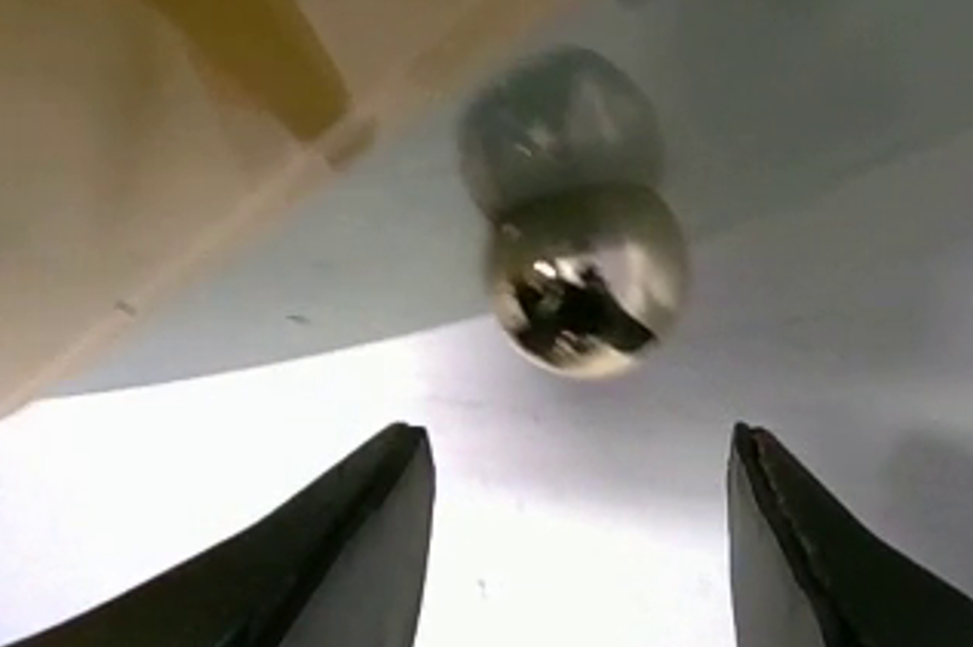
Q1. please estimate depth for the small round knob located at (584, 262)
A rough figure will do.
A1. ~13 cm.

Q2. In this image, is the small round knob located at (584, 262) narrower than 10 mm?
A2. No.

